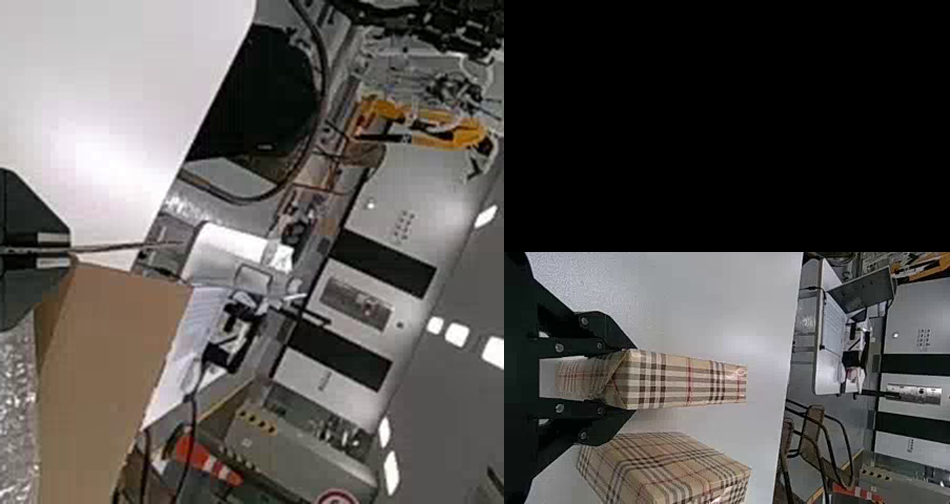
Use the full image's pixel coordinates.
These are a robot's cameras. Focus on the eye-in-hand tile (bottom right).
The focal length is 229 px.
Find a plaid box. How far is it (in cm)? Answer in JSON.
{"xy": [686, 380], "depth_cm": 14.1}
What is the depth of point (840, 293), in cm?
101.8
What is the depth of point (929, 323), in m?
7.72
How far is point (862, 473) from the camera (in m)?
6.59
